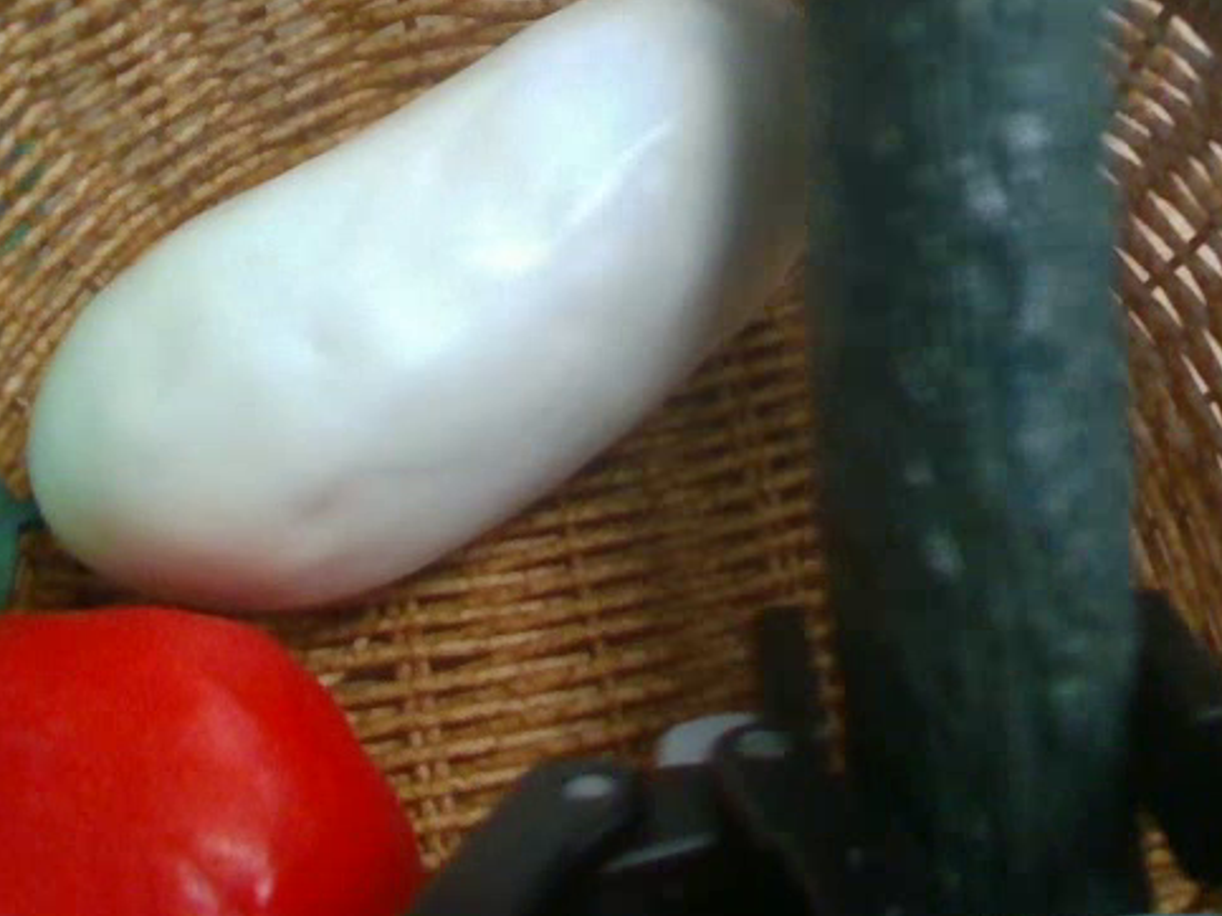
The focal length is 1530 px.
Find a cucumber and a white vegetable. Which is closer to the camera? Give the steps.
Cucumber: pixel (972, 325), depth ≈ 14.9 cm
White vegetable: pixel (418, 287), depth ≈ 19.9 cm
Depths: 14.9 < 19.9
Answer: cucumber
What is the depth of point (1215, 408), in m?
0.239
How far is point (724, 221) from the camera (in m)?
0.214
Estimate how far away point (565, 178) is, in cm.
20.6
